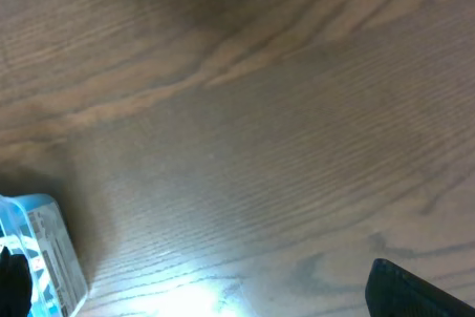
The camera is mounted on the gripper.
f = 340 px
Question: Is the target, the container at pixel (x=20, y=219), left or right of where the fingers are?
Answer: With the gripper as reference, the container sits to the left.

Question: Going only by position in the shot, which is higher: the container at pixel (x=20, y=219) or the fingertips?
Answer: The container at pixel (x=20, y=219) is higher in the shot.

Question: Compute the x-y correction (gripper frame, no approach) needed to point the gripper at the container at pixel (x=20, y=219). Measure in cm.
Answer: The alignment correction needed for the container at pixel (x=20, y=219) in the end effector's frame is 13.3 cm to the left and 7.4 cm down.

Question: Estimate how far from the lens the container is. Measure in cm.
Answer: Measured from the camera, the container is 25.2 cm away.

